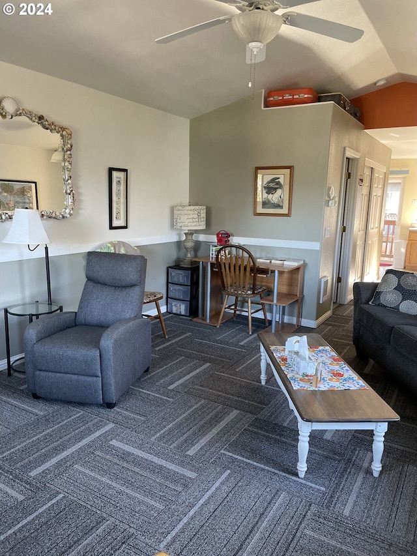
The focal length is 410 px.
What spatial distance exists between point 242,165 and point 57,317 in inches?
109

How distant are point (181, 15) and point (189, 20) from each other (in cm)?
8

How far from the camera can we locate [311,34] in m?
3.33

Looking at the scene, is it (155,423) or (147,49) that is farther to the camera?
(147,49)

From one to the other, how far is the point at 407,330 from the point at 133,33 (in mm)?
2888

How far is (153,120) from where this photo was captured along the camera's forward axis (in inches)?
175

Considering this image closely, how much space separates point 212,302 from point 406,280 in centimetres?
215

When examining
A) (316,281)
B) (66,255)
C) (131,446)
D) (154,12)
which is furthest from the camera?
(316,281)

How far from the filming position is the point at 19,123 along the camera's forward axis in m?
3.10

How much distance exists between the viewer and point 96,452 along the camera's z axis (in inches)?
87.9

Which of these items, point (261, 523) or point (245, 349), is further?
point (245, 349)

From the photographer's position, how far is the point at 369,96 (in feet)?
16.6

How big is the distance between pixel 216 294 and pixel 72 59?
281 centimetres

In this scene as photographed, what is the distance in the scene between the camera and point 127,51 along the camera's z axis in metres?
3.20

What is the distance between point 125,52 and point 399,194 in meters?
7.50

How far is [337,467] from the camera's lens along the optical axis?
2.15 m

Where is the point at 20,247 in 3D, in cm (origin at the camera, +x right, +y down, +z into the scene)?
(-149, -24, 321)

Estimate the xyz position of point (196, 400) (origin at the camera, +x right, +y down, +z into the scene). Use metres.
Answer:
(-0.08, 0.86, 2.84)

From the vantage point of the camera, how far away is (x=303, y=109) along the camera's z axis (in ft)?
13.9

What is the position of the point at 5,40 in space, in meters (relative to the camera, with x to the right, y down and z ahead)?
(-1.36, -1.59, 2.72)

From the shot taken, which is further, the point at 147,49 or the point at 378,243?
the point at 378,243

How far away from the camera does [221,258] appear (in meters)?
4.21

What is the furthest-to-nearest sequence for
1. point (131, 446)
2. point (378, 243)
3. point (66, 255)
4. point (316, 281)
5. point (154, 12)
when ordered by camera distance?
1. point (378, 243)
2. point (316, 281)
3. point (66, 255)
4. point (154, 12)
5. point (131, 446)
